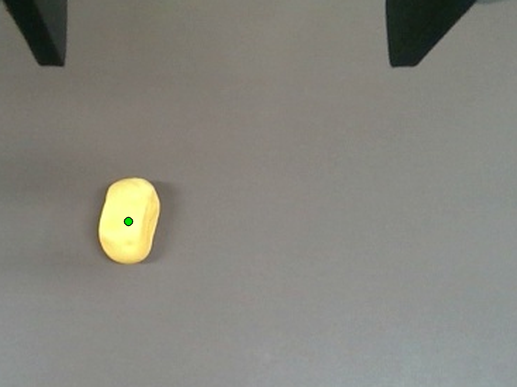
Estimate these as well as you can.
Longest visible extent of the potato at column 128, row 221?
93 millimeters

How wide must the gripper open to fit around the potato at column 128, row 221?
60 millimeters

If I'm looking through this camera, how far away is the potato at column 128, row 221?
562 millimeters

